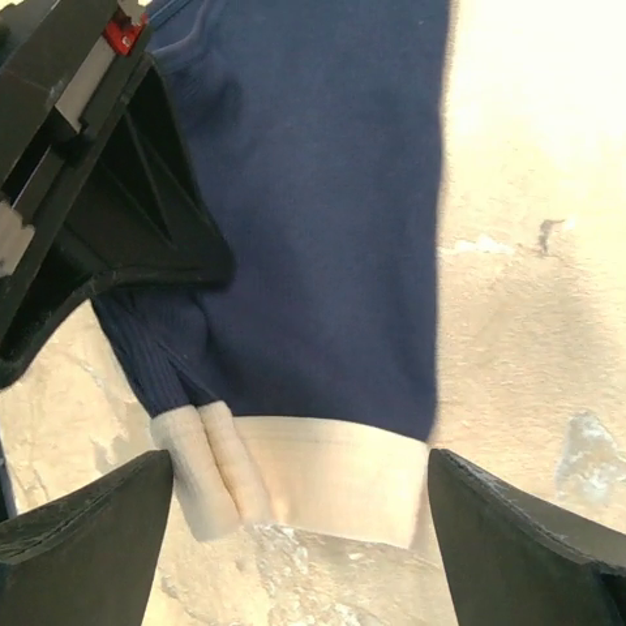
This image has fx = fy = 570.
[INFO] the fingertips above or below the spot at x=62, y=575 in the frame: above
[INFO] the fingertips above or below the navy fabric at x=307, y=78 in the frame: below
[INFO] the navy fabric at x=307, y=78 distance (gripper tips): 0.15 metres
